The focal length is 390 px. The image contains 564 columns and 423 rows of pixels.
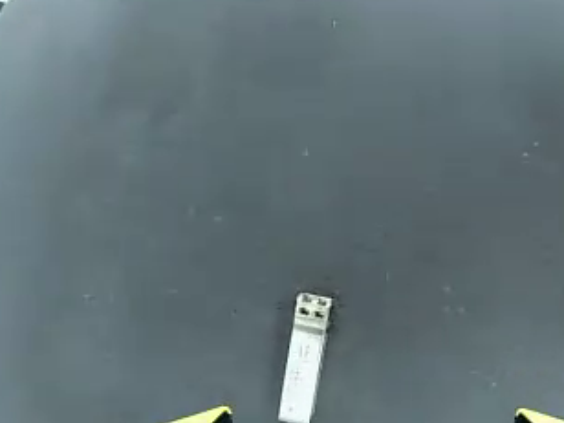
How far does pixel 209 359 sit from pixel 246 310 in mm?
29

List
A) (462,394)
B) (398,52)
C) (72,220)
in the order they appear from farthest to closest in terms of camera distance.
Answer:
(72,220) → (398,52) → (462,394)

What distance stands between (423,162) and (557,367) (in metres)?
0.107

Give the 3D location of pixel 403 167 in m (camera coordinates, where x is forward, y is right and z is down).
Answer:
(0.159, 0.051, -0.020)

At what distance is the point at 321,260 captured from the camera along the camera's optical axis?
0.521 ft

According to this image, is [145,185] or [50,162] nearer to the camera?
[145,185]

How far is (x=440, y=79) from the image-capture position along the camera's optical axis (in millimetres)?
164

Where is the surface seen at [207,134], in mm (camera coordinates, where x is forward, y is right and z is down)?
(189, -38, -39)

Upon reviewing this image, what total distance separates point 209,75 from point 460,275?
0.526 feet

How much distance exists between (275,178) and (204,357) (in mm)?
86

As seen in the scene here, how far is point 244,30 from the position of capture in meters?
0.201

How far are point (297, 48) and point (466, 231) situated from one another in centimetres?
12.4

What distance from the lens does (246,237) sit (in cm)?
17.1

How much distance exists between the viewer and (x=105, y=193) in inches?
7.87

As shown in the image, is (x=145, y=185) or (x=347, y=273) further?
(x=145, y=185)

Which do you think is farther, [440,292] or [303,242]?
[303,242]

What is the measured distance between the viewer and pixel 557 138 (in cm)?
14.3

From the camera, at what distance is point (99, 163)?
0.206 meters

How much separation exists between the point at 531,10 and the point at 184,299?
23.7 centimetres

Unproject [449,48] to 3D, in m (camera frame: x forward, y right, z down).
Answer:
(0.167, 0.077, -0.085)

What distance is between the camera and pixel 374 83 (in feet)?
0.565

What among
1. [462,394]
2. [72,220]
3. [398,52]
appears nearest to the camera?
[462,394]

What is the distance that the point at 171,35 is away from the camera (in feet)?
0.712
